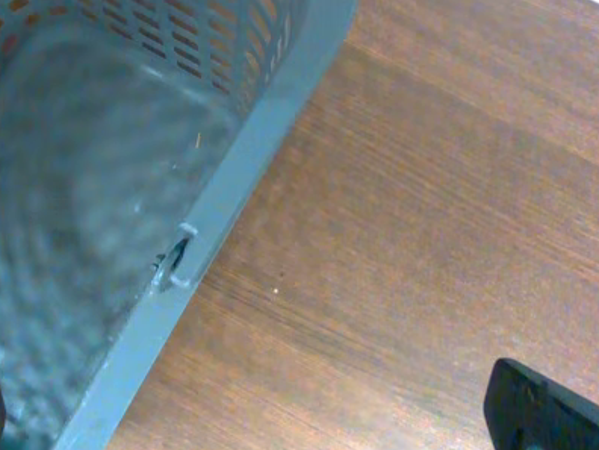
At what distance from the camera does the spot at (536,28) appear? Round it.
0.50 meters.
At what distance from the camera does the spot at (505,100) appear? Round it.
0.49 meters.
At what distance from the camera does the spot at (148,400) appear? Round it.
0.44 meters.
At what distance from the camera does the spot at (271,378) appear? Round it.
0.45 meters.
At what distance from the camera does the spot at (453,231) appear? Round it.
0.47 meters.
